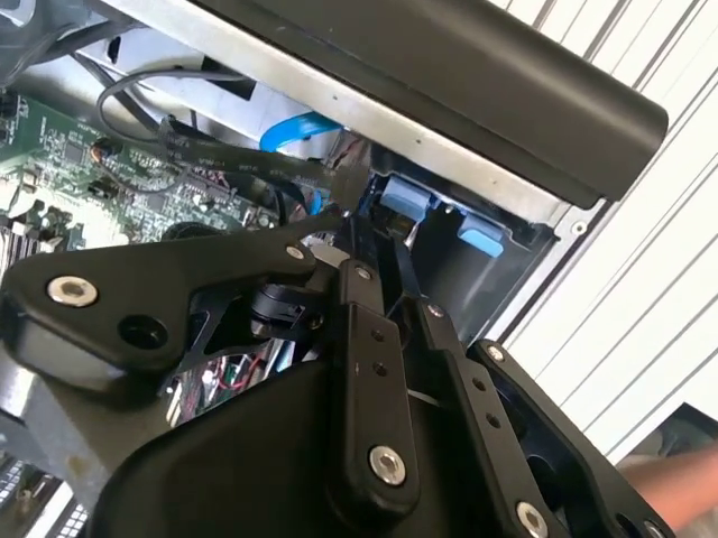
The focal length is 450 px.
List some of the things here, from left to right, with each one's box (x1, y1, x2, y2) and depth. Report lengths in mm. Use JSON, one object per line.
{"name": "green circuit board", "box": [0, 90, 276, 248], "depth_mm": 299}
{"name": "black cable", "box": [36, 21, 142, 64], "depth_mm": 176}
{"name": "black cable", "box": [71, 53, 159, 133], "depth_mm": 272}
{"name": "black cable", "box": [95, 68, 248, 145], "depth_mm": 198}
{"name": "blue flat cable", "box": [259, 112, 341, 152], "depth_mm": 144}
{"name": "black cable", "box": [274, 188, 288, 226], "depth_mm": 296}

